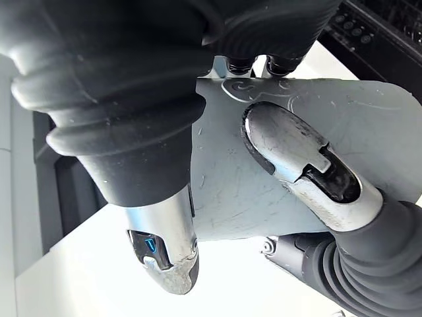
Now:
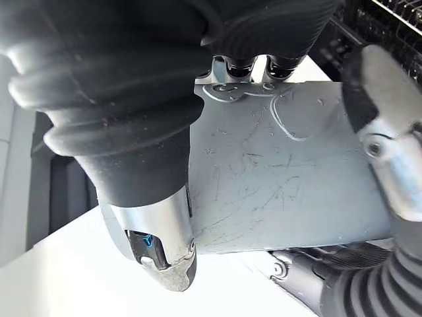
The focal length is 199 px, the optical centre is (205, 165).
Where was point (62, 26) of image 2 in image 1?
on the gripper
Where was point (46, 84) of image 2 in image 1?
on the gripper
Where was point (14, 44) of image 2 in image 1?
on the gripper
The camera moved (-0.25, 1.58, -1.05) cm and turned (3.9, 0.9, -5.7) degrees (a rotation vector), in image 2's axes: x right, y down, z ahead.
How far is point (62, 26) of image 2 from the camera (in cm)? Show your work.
Match in image 1: it moves with the camera, so can't triangulate
Depth ≈ 3.6 cm
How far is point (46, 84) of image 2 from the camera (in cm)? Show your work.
Match in image 1: it moves with the camera, so can't triangulate
Depth ≈ 4.1 cm
